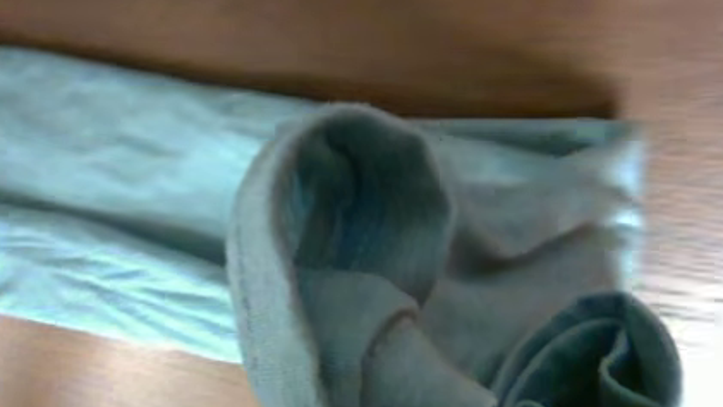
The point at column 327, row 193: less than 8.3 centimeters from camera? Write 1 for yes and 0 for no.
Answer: 0
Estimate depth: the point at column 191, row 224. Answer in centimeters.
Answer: 23.5 centimeters
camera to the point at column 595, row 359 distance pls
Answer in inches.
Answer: 6.7 inches
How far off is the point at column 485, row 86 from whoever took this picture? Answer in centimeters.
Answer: 19.3 centimeters
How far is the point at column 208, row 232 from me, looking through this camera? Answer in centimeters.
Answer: 23.5 centimeters
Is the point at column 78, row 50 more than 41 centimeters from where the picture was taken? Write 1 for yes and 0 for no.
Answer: 0
